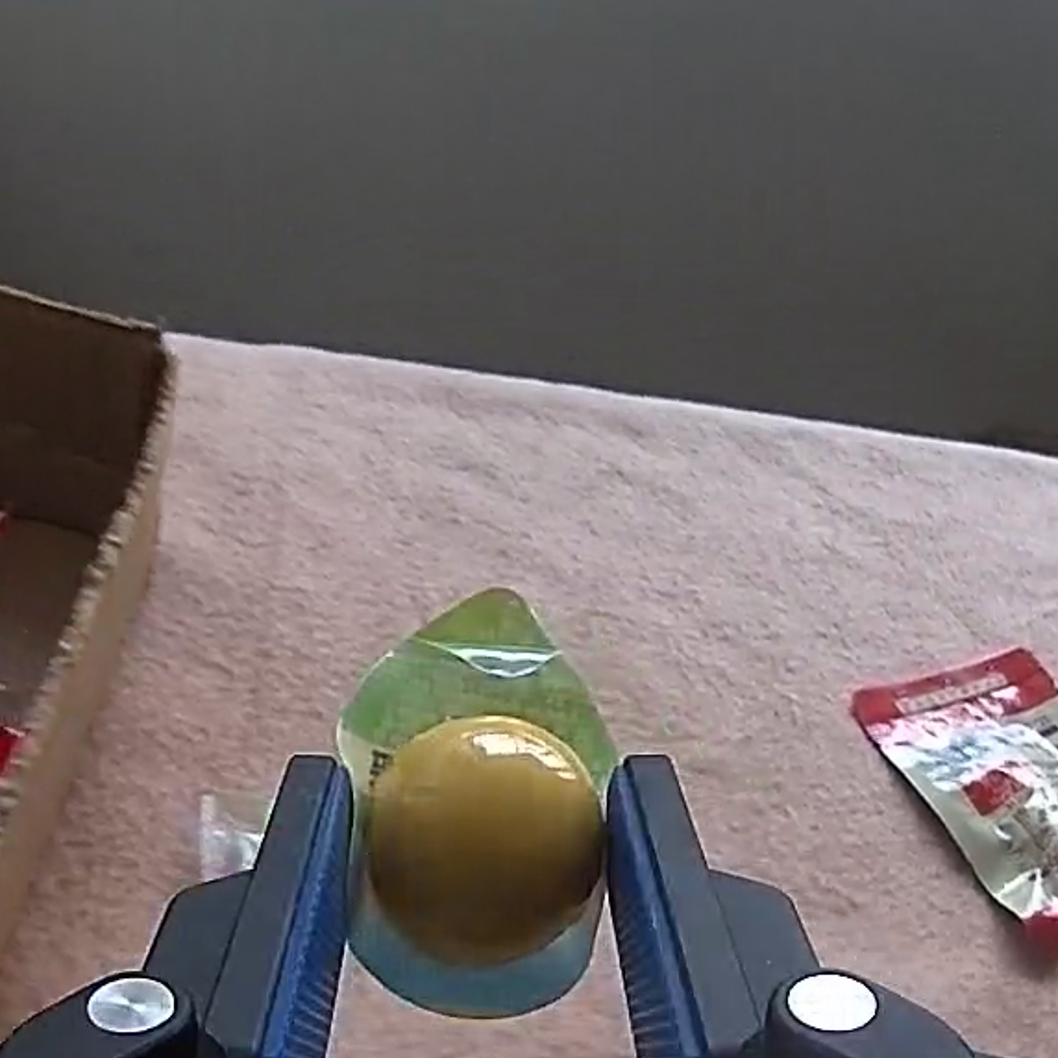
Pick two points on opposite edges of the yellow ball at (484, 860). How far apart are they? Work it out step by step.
Physical size ≈ 2.6 cm
Edge pixels: (484, 716), (484, 966)
Size in pixels = 966 − 716 = 250 px
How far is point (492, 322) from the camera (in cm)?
88.1
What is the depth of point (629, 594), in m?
0.328
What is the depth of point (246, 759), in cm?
25.3
